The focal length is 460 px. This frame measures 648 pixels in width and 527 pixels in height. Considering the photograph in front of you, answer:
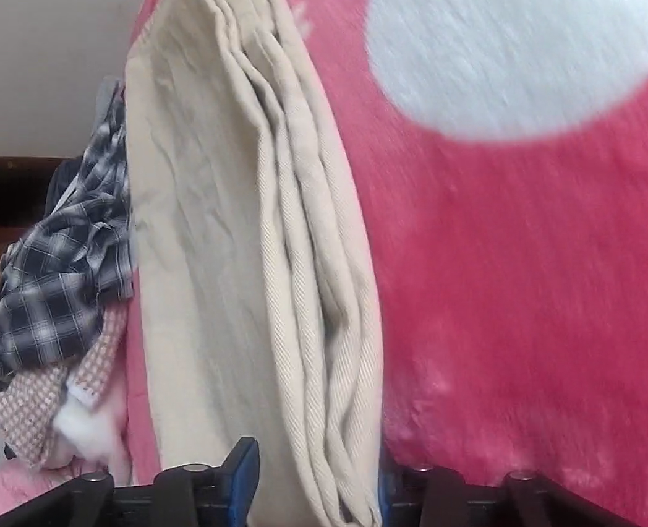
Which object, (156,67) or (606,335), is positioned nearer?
(606,335)

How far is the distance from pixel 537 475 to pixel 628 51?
0.328ft

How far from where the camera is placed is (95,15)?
141.7cm

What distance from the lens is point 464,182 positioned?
0.118 m

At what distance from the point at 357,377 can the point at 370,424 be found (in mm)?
12

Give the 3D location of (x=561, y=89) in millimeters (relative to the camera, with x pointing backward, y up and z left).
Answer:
(-94, 43, -56)

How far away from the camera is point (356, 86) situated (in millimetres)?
156

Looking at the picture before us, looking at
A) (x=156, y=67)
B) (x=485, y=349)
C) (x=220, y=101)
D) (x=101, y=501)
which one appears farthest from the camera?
(x=156, y=67)

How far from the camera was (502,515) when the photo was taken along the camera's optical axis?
0.259 ft

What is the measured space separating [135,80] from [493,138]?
0.376 m

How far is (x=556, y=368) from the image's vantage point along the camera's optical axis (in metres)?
0.095

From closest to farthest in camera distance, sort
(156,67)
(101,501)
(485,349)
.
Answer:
1. (101,501)
2. (485,349)
3. (156,67)

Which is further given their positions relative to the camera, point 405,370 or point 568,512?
point 405,370

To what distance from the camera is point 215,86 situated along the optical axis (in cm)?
24.4

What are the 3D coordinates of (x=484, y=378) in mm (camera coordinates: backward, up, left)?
(-111, -29, -42)

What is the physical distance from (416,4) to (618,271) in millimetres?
102

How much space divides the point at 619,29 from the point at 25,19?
1912mm

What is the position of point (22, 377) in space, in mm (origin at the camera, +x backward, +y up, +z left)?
(-522, -140, 414)

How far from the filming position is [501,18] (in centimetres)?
10.6

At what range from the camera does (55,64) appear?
1.532m

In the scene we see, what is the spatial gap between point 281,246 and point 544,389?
0.082 metres

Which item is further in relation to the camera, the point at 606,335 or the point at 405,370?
the point at 405,370

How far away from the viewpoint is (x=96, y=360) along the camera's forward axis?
0.523 metres
